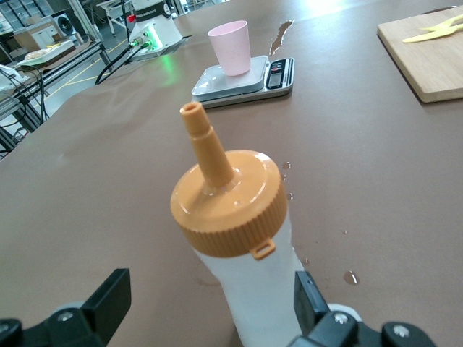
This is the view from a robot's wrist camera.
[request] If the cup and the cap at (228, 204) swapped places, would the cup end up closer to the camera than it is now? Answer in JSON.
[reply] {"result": "yes"}
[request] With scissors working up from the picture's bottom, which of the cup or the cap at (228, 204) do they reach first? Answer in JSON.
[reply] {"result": "the cap"}
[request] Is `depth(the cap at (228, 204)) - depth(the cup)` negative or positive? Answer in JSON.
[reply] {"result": "negative"}
